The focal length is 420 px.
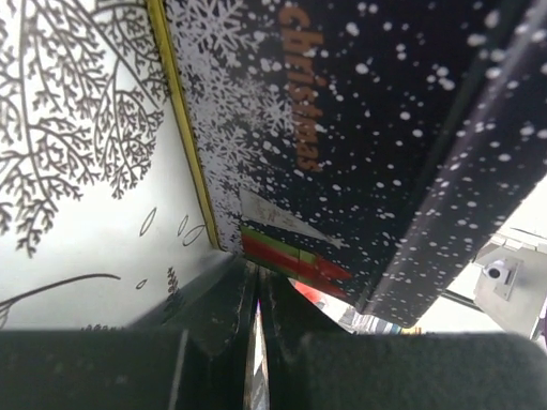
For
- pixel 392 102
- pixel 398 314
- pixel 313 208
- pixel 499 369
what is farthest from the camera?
pixel 398 314

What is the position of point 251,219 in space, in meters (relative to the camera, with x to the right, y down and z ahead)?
(-0.005, 0.003, 0.094)

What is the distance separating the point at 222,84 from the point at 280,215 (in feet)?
0.106

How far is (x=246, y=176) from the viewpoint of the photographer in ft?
0.264

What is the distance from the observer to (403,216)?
2.72 inches

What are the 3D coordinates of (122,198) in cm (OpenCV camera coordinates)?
(-2.4, -0.1, 6.7)

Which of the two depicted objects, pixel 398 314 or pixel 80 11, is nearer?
pixel 80 11

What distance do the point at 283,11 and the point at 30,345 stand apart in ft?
0.141

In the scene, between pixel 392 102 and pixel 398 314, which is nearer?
pixel 392 102

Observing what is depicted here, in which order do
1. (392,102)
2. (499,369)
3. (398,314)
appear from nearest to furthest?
(499,369), (392,102), (398,314)

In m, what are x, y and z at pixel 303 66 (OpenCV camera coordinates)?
(0.004, -0.018, 0.054)

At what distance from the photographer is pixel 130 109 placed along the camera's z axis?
6.1 centimetres

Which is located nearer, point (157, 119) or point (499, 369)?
point (499, 369)

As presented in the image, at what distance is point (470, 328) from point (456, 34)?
3.222 meters

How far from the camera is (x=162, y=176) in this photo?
0.077m

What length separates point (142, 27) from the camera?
5.7 centimetres

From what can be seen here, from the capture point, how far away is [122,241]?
72 mm

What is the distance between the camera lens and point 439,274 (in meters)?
0.081

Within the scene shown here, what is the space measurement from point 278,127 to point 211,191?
31 mm

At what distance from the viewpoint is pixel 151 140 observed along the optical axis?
69mm

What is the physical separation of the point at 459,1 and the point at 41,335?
0.158 ft

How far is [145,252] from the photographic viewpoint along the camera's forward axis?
81 millimetres

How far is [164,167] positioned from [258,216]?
24 mm
